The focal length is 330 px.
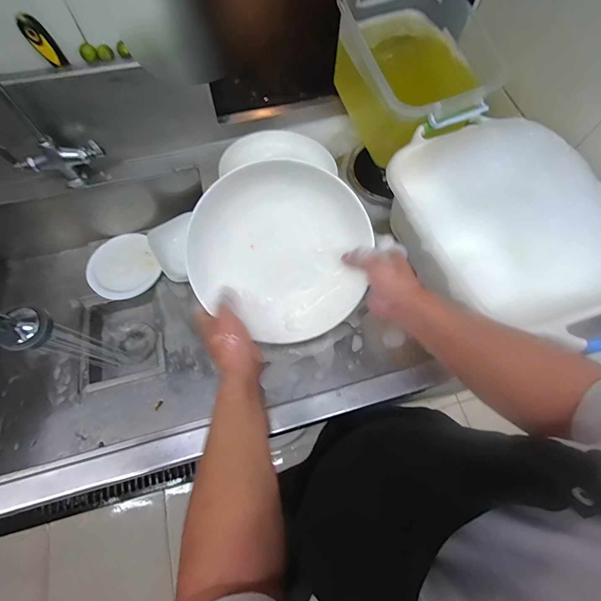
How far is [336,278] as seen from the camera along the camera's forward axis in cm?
50.3

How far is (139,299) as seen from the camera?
89.2cm

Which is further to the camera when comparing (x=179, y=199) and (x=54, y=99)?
(x=179, y=199)

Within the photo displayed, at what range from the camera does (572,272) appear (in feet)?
1.62

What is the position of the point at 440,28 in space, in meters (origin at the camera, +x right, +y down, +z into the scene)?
(0.290, -0.564, 0.693)

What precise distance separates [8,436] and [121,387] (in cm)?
24.1

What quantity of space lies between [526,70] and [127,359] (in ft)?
3.52

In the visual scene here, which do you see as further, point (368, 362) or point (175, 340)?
point (175, 340)

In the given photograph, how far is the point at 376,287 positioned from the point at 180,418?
563mm

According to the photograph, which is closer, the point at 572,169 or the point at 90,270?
the point at 572,169

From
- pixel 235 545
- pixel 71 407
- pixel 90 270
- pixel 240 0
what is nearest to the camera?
pixel 235 545

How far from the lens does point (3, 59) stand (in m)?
0.58

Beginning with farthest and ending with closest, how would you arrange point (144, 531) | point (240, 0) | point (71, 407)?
point (144, 531) > point (240, 0) > point (71, 407)

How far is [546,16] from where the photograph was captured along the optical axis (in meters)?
0.58

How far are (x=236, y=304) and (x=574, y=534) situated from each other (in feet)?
1.40

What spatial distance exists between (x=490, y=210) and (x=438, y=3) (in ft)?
1.58

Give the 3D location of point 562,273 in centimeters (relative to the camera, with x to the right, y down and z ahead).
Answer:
(39.3, -4.0, 50.1)

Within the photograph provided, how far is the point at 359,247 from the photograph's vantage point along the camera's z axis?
475 millimetres

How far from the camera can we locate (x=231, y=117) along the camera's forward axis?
763 mm

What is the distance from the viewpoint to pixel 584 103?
60.9 centimetres

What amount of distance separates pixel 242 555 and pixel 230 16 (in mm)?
1512

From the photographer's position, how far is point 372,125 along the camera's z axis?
27.27 inches

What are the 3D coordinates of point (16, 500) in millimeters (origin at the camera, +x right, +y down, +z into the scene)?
(-382, 269, 449)
